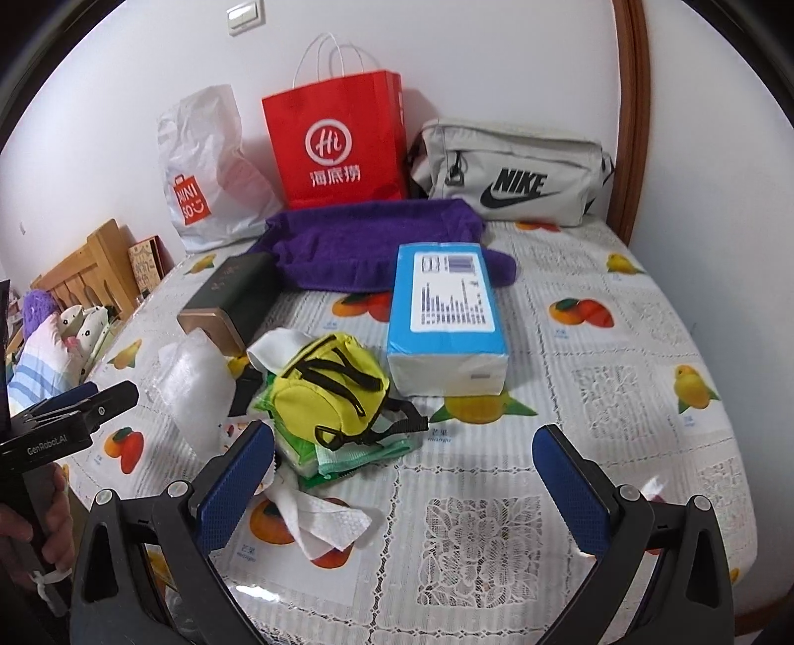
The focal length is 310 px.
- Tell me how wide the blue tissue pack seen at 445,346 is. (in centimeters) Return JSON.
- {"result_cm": 8.6}
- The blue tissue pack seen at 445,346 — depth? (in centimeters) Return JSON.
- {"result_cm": 21.5}
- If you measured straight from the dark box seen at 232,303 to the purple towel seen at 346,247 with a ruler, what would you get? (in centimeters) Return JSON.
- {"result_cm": 21.4}
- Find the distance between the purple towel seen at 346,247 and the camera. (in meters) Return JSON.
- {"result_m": 0.449}
